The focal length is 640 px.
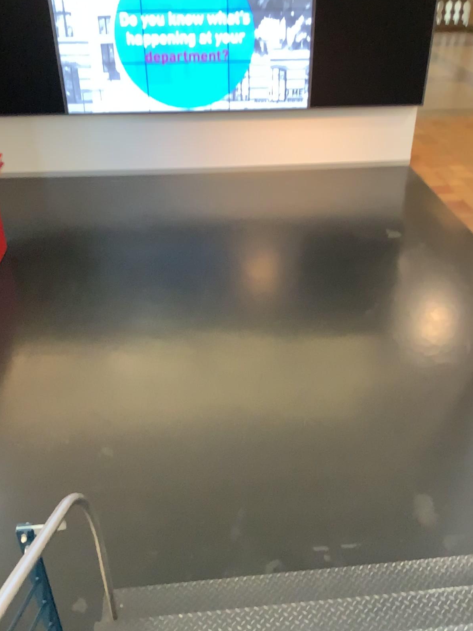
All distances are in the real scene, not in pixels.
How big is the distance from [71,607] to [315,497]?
5.12 feet

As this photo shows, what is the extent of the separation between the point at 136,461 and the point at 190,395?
0.76 meters

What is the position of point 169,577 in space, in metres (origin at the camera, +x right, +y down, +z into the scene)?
(-0.35, 1.39, 3.37)

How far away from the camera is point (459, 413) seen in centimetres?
459

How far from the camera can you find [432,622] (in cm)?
280

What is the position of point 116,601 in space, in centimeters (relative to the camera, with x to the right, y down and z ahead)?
(-60, 142, 316)

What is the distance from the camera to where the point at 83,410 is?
4.64m

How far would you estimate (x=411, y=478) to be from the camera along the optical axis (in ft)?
13.3

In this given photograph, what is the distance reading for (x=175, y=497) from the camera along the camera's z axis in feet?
13.0

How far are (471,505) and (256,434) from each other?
1.46 metres

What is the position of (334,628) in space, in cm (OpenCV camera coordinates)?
(43, 139, 281)

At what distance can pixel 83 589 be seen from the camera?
11.0 feet

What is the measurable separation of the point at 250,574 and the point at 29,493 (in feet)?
4.89

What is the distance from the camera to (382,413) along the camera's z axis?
4.59m

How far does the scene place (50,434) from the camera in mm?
4407

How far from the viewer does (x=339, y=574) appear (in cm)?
333
